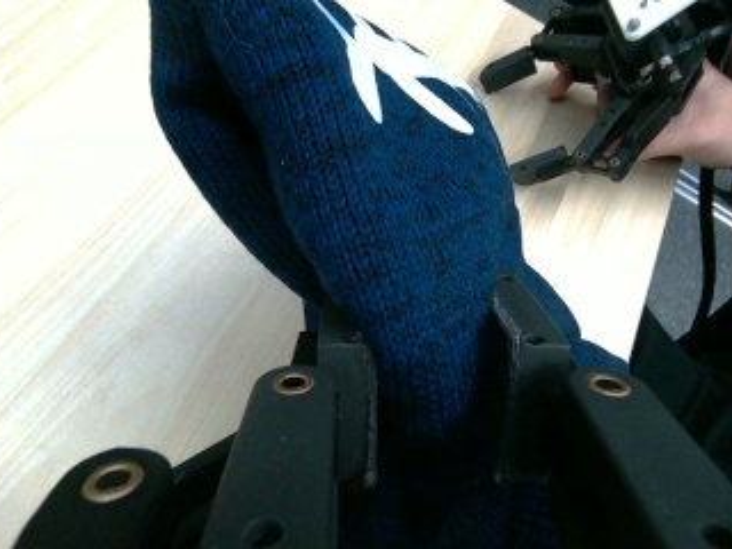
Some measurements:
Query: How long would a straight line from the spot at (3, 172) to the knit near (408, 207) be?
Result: Around 0.287 m.
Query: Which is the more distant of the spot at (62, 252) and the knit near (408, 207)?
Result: The spot at (62, 252).
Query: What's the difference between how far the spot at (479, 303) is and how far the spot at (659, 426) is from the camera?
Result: Around 0.028 m.
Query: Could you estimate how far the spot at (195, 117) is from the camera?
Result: Around 0.093 m.
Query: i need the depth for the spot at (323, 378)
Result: Around 0.073 m.
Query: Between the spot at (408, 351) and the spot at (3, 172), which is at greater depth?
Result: The spot at (3, 172).
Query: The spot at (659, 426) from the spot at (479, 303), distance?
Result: Around 0.036 m.
